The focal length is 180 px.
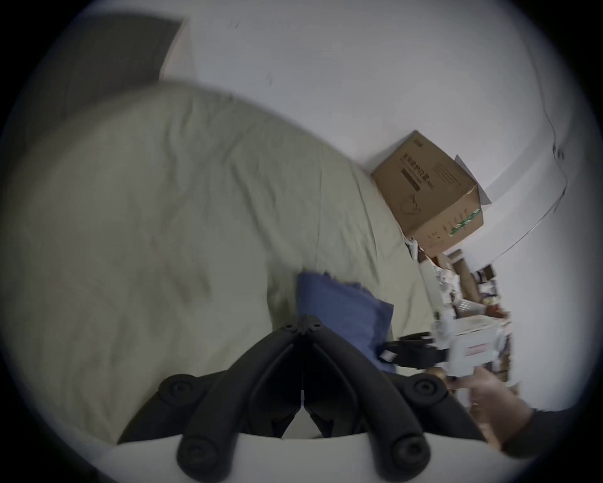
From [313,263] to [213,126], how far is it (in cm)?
38.1

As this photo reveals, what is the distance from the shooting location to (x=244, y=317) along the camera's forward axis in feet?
0.585

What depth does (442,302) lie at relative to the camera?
0.597m

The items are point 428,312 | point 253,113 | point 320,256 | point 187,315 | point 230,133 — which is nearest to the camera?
point 187,315

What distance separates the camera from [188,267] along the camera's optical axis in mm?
167

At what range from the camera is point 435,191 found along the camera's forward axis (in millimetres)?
766

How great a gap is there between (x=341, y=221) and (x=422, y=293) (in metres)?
0.510

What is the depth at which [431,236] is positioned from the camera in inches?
34.24

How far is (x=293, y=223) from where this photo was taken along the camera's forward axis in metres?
0.312

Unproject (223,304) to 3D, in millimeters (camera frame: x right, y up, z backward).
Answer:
(-83, -66, -172)

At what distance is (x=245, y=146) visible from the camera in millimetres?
355

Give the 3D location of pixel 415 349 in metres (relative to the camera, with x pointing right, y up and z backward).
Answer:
(0.183, -0.172, -0.217)

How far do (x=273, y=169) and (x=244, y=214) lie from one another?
6.48 inches

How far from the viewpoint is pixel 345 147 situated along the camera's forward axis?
1029 millimetres

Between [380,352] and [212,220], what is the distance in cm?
34.5

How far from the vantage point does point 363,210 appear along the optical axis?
0.565 meters

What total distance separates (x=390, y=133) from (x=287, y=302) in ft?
4.003

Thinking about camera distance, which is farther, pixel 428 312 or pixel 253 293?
pixel 428 312

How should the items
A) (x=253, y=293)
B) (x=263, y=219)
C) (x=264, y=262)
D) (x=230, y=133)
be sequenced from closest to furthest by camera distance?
(x=253, y=293), (x=264, y=262), (x=263, y=219), (x=230, y=133)

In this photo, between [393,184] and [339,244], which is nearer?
[339,244]

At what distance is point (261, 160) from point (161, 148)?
21.1cm

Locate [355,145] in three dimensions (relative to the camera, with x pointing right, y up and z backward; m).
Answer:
(0.345, 0.628, -1.018)

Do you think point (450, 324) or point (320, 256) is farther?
point (450, 324)
